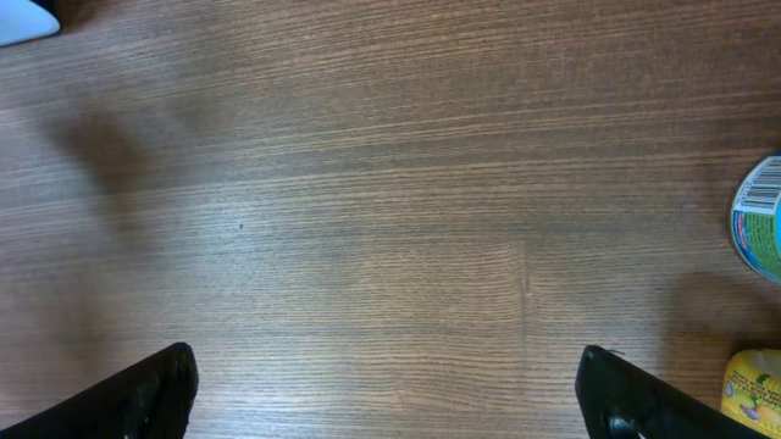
<question>how far ahead along the gripper direction is the teal-lidded can at (754, 223)</question>
<answer>approx. 97 millimetres</answer>
<question>L/R offset to the teal-lidded can at (754, 223) from the tips?</question>
<answer>right by 174 millimetres</answer>
